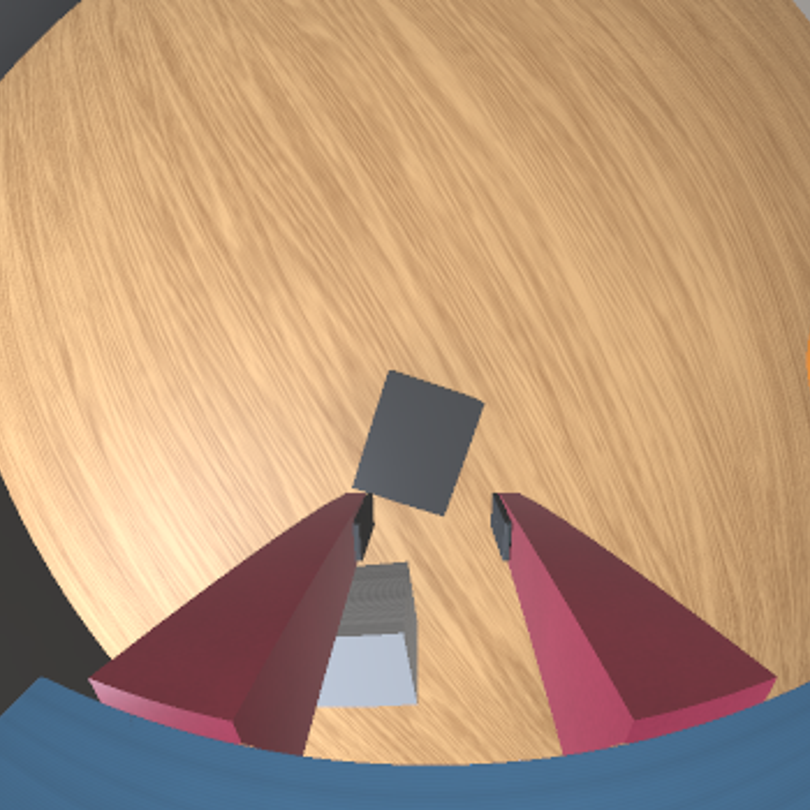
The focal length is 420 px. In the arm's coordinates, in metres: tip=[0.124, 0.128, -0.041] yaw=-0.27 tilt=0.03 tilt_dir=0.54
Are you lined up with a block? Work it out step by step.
Block: at (417, 443)
Going straight down, the gripper lands at: (430, 473)
Offset right in the picture ≈ -0.005 m
Offset up in the picture ≈ 0.013 m
Picture right, in the arm's axes = (cos(yaw), sin(yaw)) = (cos(-0.27), sin(-0.27)) = (0.964, -0.267)
Picture up, in the arm's axes = (-sin(yaw), cos(yaw)) = (0.267, 0.964)
Move = offset right × picture right + offset up × picture up = -0.005 × (0.964, -0.267) + 0.013 × (0.267, 0.964) = (-0.001, 0.014) m
Target = tip + move = (0.124, 0.128) + (-0.001, 0.014) = (0.123, 0.142) m
Distance to move = √((-0.001)² + 0.014²) = 0.014 m
Lined up (within 0.02 m)? 0.014 < 0.02, so yes
